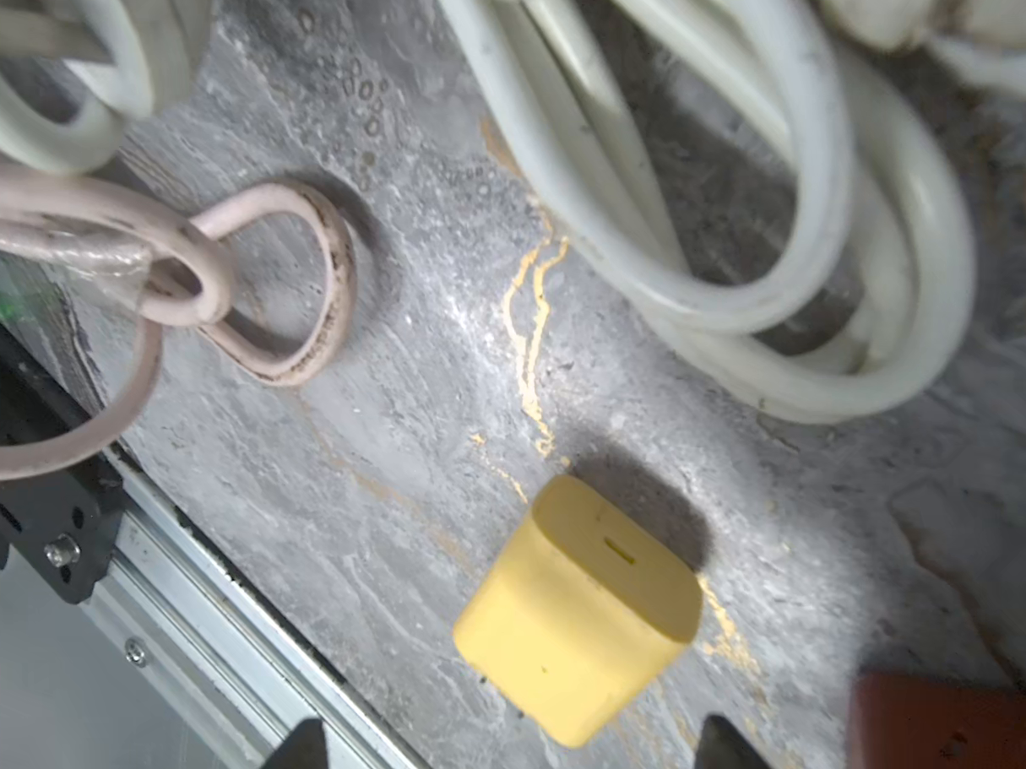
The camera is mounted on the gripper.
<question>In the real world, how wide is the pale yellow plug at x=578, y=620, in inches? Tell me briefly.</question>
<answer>The width across the pale yellow plug at x=578, y=620 works out to 1.5 in.</answer>
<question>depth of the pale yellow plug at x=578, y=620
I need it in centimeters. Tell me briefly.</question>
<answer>The pale yellow plug at x=578, y=620 is at a depth of 11.7 cm.</answer>
